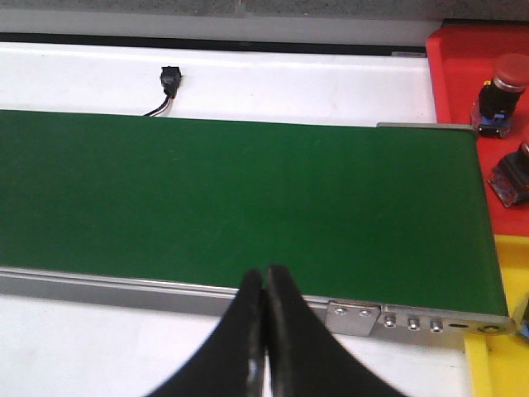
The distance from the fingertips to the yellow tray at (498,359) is 267 millimetres.
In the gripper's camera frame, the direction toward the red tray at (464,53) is up.
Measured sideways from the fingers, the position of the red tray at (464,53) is 221 millimetres to the right.
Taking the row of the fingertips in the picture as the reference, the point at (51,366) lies below it.
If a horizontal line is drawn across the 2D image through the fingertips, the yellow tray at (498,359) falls below it.
